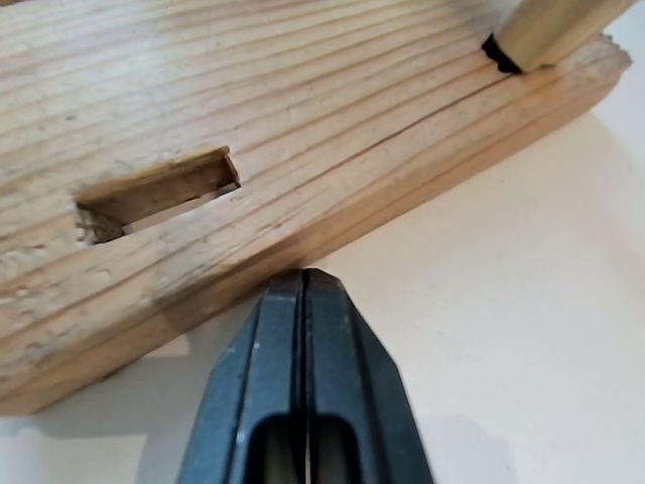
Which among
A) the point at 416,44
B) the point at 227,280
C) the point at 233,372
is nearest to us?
the point at 233,372

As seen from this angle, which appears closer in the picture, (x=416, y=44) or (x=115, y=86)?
(x=115, y=86)

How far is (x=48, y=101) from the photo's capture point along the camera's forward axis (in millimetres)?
86

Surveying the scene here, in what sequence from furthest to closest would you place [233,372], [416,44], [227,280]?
[416,44], [227,280], [233,372]

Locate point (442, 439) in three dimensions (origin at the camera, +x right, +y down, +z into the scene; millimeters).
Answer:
(39, 54, 93)

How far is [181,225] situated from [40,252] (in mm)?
32

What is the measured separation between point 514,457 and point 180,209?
0.128 m

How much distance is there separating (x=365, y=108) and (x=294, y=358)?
83 mm

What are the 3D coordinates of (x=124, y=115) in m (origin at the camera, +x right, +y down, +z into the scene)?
(-0.054, -0.041, 0.087)

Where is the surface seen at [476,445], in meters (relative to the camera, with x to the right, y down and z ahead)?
(0.050, 0.057, 0.093)

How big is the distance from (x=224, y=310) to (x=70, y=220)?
0.047 meters

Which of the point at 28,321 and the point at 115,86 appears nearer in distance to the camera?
the point at 28,321

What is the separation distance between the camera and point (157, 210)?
0.304 feet

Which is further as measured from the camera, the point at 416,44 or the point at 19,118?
the point at 416,44

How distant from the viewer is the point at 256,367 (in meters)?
0.060

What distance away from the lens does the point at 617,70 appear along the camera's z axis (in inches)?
5.20

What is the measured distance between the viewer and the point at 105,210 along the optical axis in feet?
0.276

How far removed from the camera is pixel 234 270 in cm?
7.9

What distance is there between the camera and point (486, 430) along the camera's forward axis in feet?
0.313

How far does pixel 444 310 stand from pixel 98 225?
11.0cm

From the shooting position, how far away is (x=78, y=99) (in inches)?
3.43

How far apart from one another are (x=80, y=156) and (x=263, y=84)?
0.057 m

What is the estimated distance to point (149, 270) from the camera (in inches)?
2.86
